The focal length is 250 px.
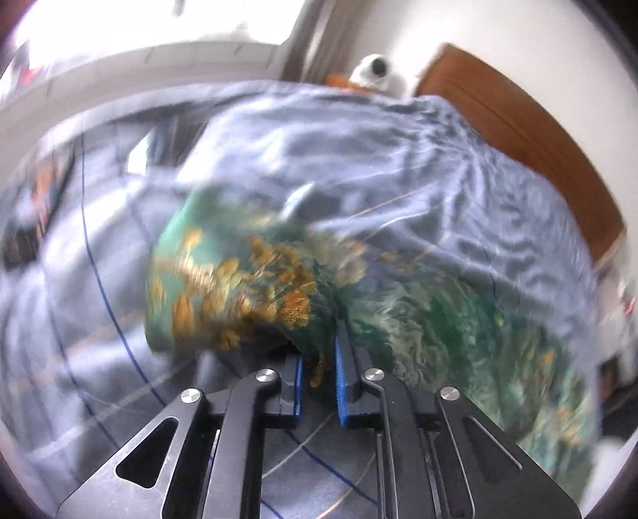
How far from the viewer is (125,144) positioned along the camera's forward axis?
0.233 meters

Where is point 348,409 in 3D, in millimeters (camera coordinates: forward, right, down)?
(67, 10, 45)

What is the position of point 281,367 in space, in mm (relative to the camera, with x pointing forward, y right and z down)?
(87, -13, 39)

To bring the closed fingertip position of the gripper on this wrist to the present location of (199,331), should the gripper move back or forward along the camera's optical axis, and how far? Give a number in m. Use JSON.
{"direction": "back", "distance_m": 0.030}

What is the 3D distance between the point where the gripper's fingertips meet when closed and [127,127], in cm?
40.6

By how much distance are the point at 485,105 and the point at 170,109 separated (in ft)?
5.463

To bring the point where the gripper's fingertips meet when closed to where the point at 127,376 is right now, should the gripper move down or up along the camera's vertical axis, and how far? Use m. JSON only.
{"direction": "down", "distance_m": 0.036}

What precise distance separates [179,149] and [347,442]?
0.369 metres

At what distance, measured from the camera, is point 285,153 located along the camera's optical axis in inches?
12.70

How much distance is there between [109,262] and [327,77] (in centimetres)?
207.5

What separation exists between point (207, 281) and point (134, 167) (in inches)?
9.23

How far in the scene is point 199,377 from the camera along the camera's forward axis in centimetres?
13.2

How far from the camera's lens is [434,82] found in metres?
1.177

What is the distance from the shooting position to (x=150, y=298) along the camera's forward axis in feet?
0.350

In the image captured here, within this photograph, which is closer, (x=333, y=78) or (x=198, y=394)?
(x=198, y=394)

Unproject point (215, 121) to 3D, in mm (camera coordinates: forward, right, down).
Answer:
(345, -172, -244)

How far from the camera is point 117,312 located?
128 millimetres

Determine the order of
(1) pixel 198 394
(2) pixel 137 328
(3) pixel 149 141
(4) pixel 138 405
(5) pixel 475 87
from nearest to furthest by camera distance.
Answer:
(1) pixel 198 394, (4) pixel 138 405, (2) pixel 137 328, (3) pixel 149 141, (5) pixel 475 87

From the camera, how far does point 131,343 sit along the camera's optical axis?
0.122 metres

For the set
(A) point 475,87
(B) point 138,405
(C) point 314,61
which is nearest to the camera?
(B) point 138,405

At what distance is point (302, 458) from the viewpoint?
0.408 ft

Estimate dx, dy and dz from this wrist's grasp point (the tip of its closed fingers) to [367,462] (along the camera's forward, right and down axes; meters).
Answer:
(0.002, 0.037, 0.106)

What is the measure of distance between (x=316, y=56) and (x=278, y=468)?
205.2cm

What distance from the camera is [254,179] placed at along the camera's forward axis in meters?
0.269

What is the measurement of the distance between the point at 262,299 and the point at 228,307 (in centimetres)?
1.5

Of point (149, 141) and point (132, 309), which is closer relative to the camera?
point (132, 309)
